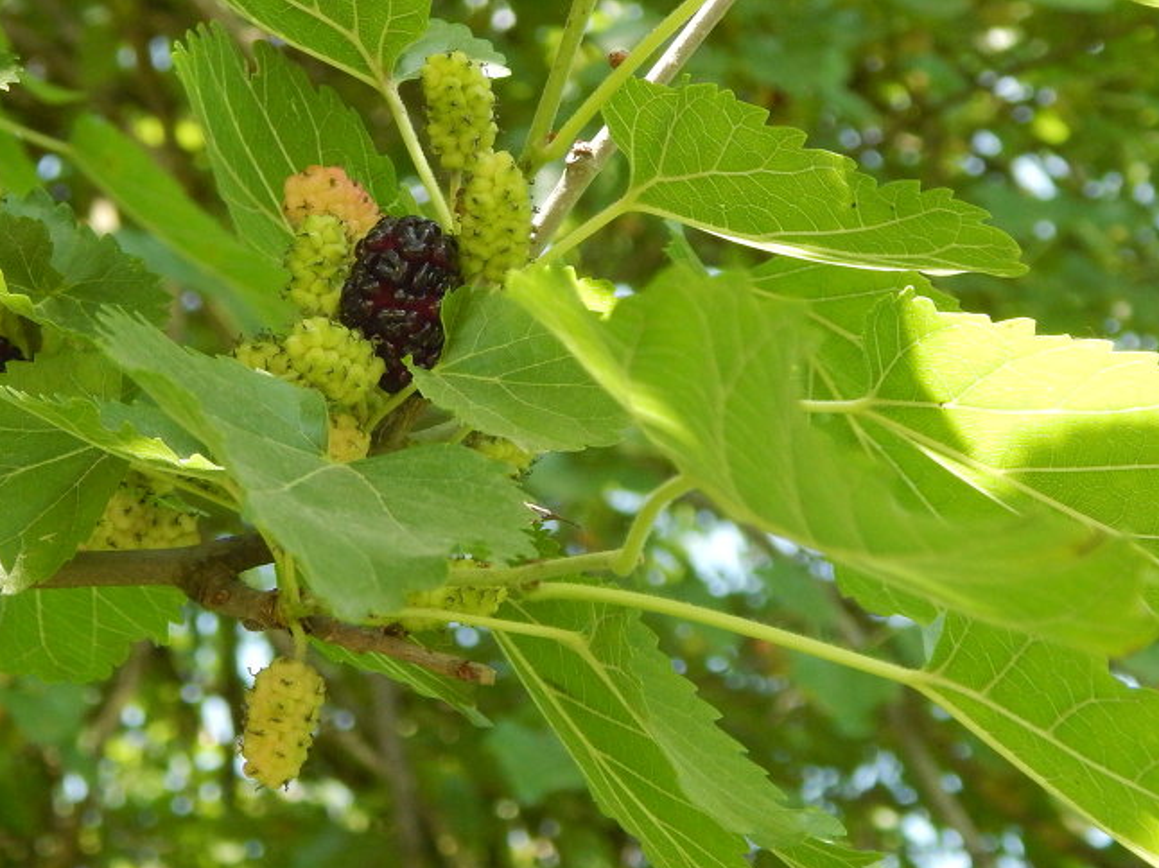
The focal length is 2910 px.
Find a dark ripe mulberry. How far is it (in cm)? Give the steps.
Location: (400, 293)
Opposite edges: (390, 391), (409, 217)
Span in pixels = √((409 - 390)² + (391 - 217)²) = 175 px
True span ≈ 2.2 cm
Distance = focal length · true span / span in pixels = 2910 · 2.2 / 175 = 36.6 cm
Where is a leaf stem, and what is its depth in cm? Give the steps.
Location: (729, 626)
Opposite edges: (540, 583), (921, 675)
Span in pixels = √((921 - 540)² + (675 - 583)²) = 392 px
True span ≈ 4.7 cm
Distance = focal length · true span / span in pixels = 2910 · 4.7 / 392 = 34.9 cm
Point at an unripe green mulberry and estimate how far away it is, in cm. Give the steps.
Location: (492, 217)
Opposite edges: (490, 282), (494, 151)
Span in pixels = √((494 - 490)² + (282 - 151)²) = 131 px
True span ≈ 1.6 cm
Distance = focal length · true span / span in pixels = 2910 · 1.6 / 131 = 35.5 cm
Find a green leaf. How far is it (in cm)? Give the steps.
Location: (819, 481)
Opposite edges: (519, 275), (1140, 642)
Span in pixels = √((1140 - 519)² + (642 - 275)²) = 721 px
True span ≈ 7.2 cm
Distance = focal length · true span / span in pixels = 2910 · 7.2 / 721 = 29.1 cm
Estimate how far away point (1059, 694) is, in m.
0.361
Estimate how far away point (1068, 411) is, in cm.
35.6
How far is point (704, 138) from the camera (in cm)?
35.8
